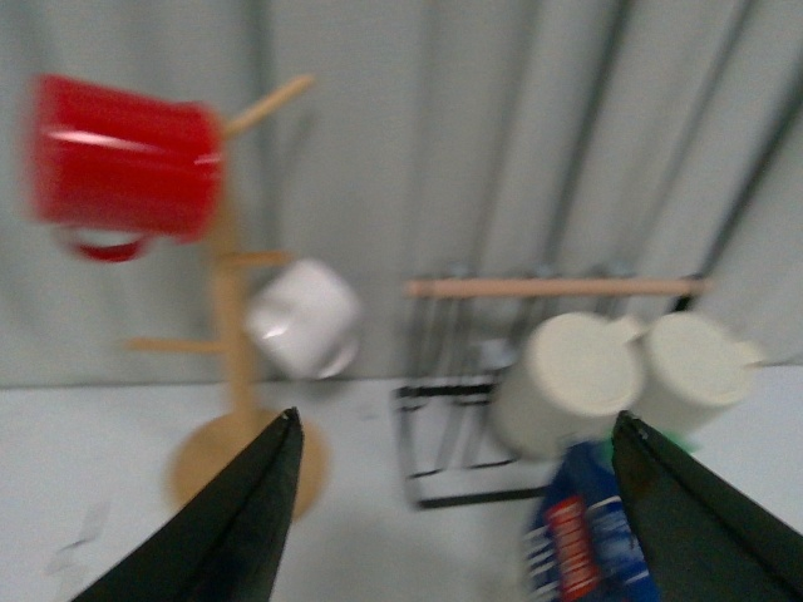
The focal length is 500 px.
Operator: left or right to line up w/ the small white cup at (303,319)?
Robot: Left.
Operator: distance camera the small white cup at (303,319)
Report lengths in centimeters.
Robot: 34.2 centimeters.
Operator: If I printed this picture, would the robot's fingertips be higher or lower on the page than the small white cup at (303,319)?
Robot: Lower.
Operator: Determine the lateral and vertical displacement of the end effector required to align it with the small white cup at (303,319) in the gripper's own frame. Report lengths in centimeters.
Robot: 7.6 centimeters to the left, 10.8 centimeters down.
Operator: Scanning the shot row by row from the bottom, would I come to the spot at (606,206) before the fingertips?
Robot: No.
